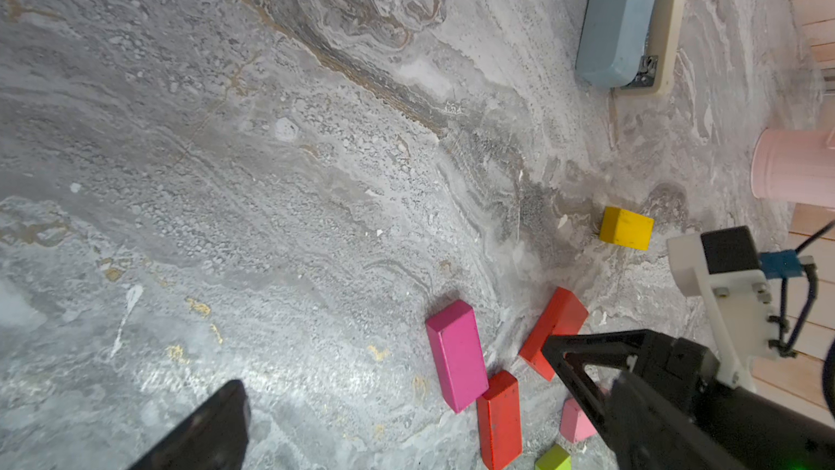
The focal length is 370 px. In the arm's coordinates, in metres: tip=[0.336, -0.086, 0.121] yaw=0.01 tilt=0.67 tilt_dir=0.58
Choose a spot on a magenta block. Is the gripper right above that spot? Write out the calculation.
Magenta block: at (451, 326)
Spot straight below the gripper: (312, 268)
Error right in the picture ≈ 0.076 m
Error up in the picture ≈ -0.046 m
Picture right, in the arm's axes = (cos(yaw), sin(yaw)) = (cos(0.01), sin(0.01)) = (1.000, 0.010)
Picture up, in the arm's axes = (-sin(yaw), cos(yaw)) = (-0.010, 1.000)
Move = error right × picture right + error up × picture up = 0.076 × (1.000, 0.010) + (-0.046) × (-0.010, 1.000) = (0.076, -0.045) m
Goal = tip + move = (0.336, -0.086) + (0.076, -0.045) = (0.412, -0.131) m
Distance to move = √(0.076² + (-0.045)²) = 0.088 m
Lined up (within 0.02 m)? 0.088 ≥ 0.02, so no
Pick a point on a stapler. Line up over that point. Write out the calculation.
Stapler: at (633, 17)
Spot straight below the gripper: (312, 268)
Error right in the picture ≈ 0.203 m
Error up in the picture ≈ 0.132 m
Picture right, in the arm's axes = (cos(yaw), sin(yaw)) = (cos(0.01), sin(0.01)) = (1.000, 0.010)
Picture up, in the arm's axes = (-sin(yaw), cos(yaw)) = (-0.010, 1.000)
Move = error right × picture right + error up × picture up = 0.203 × (1.000, 0.010) + 0.132 × (-0.010, 1.000) = (0.202, 0.134) m
Goal = tip + move = (0.336, -0.086) + (0.202, 0.134) = (0.538, 0.048) m
Distance to move = √(0.202² + 0.134²) = 0.242 m
Lined up before moving (within 0.02 m)? 0.242 ≥ 0.02, so no
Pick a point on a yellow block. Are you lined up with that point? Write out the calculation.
Yellow block: at (625, 230)
Spot straight below the gripper: (312, 268)
Error right in the picture ≈ 0.251 m
Error up in the picture ≈ -0.016 m, ignoring height (the point only appears above the landing spot because of the viewpoint)
Picture right, in the arm's axes = (cos(yaw), sin(yaw)) = (cos(0.01), sin(0.01)) = (1.000, 0.010)
Picture up, in the arm's axes = (-sin(yaw), cos(yaw)) = (-0.010, 1.000)
Move = error right × picture right + error up × picture up = 0.251 × (1.000, 0.010) + (-0.016) × (-0.010, 1.000) = (0.251, -0.013) m
Goal = tip + move = (0.336, -0.086) + (0.251, -0.013) = (0.587, -0.099) m
Distance to move = √(0.251² + (-0.013)²) = 0.251 m
Lined up (within 0.02 m)? 0.251 ≥ 0.02, so no
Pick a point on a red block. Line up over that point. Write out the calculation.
Red block: at (498, 403)
Spot straight below the gripper: (312, 268)
Error right in the picture ≈ 0.117 m
Error up in the picture ≈ -0.109 m
Picture right, in the arm's axes = (cos(yaw), sin(yaw)) = (cos(0.01), sin(0.01)) = (1.000, 0.010)
Picture up, in the arm's axes = (-sin(yaw), cos(yaw)) = (-0.010, 1.000)
Move = error right × picture right + error up × picture up = 0.117 × (1.000, 0.010) + (-0.109) × (-0.010, 1.000) = (0.118, -0.108) m
Goal = tip + move = (0.336, -0.086) + (0.118, -0.108) = (0.454, -0.194) m
Distance to move = √(0.118² + (-0.108)²) = 0.160 m
Lined up before moving (within 0.02 m)? 0.160 ≥ 0.02, so no
